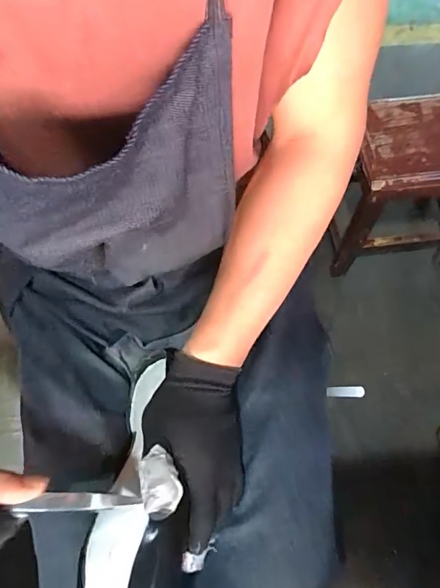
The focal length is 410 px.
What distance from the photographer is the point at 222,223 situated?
33.7 centimetres

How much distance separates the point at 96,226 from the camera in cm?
26.9

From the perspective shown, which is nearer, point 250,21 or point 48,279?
point 250,21

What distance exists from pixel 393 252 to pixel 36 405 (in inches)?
46.23

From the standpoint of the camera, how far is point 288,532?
33.4cm

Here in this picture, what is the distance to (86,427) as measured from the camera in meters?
0.379

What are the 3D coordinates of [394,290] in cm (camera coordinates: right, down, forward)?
(54.7, 0.0, 127.8)

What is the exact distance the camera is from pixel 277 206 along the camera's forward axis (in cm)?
32.5

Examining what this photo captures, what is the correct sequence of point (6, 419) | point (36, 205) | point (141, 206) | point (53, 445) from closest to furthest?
1. point (36, 205)
2. point (141, 206)
3. point (53, 445)
4. point (6, 419)

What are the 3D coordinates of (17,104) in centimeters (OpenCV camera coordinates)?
(-10.5, -9.5, 22.4)

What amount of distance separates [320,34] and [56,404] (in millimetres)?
361

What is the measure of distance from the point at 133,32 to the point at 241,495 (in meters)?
0.346

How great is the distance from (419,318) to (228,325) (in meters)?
1.057

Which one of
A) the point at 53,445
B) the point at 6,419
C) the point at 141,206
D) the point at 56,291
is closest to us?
the point at 141,206

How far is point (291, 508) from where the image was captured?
342mm

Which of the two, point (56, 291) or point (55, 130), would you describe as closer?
point (55, 130)

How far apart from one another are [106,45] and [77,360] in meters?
0.289

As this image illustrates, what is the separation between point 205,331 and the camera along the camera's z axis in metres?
0.347

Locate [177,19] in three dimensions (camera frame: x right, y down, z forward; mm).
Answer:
(-20, -126, 204)

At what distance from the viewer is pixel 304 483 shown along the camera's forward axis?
35.3 centimetres

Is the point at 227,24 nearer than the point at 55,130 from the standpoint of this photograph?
Yes

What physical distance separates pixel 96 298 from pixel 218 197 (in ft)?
0.590

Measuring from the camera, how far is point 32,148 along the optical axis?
0.245 meters
